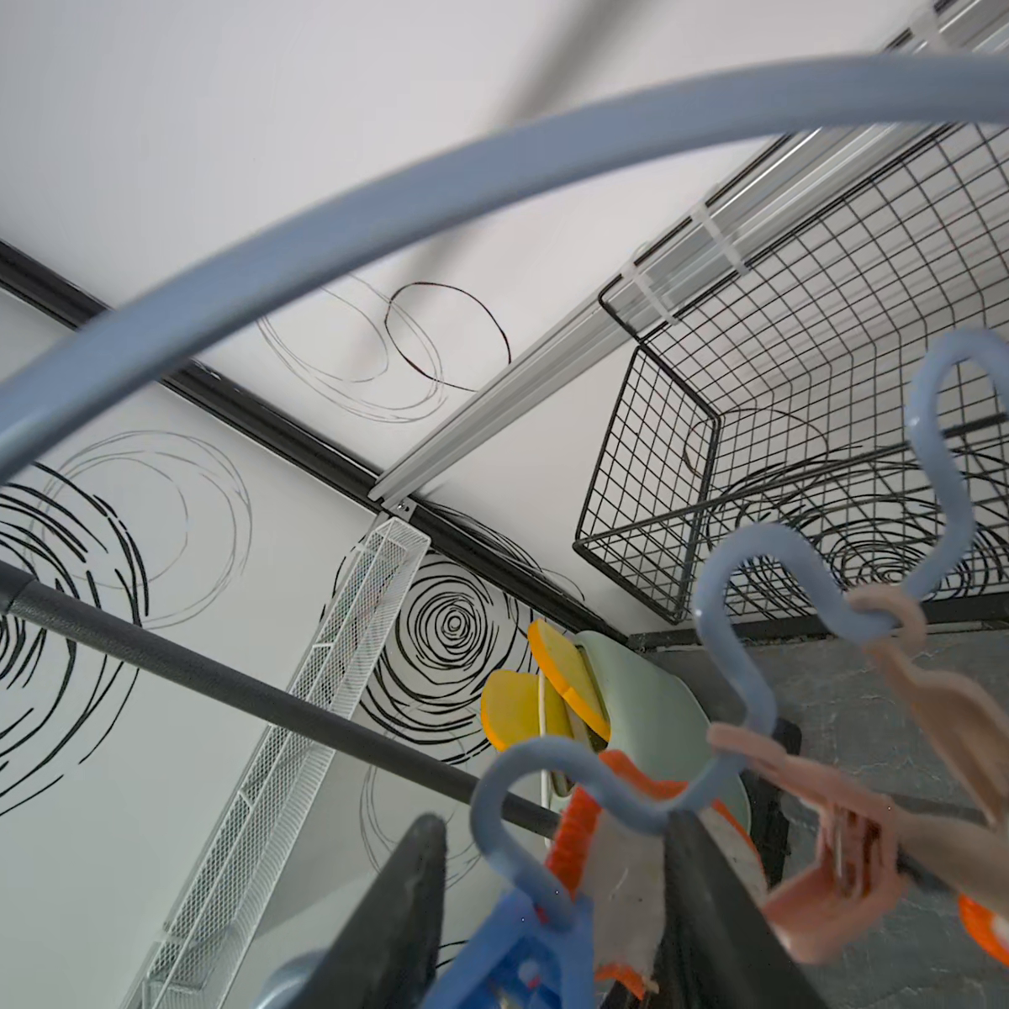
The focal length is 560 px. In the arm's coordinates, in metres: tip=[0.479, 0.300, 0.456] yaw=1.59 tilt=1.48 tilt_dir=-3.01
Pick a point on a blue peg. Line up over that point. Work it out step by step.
Blue peg: pixel (523, 952)
Going straight down, the gripper lands at: (558, 823)
Gap right in the image ≈ -0.013 m
Gap up in the image ≈ -0.013 m
Image right, in the arm's axes = (cos(yaw), sin(yaw)) = (cos(1.59), sin(1.59)) = (-0.019, 1.000)
Image up, in the arm's axes = (-sin(yaw), cos(yaw)) = (-1.000, -0.019)
Move = gap right × image right + gap up × image up = -0.013 × (-0.019, 1.000) + (-0.013) × (-1.000, -0.019) = (0.013, -0.013) m
New position = tip + move = (0.479, 0.300) + (0.013, -0.013) = (0.492, 0.287) m
Length of the move = √(0.013² + (-0.013)²) = 0.018 m
Lined up before the move (within 0.02 m)? 0.018 < 0.02, so yes
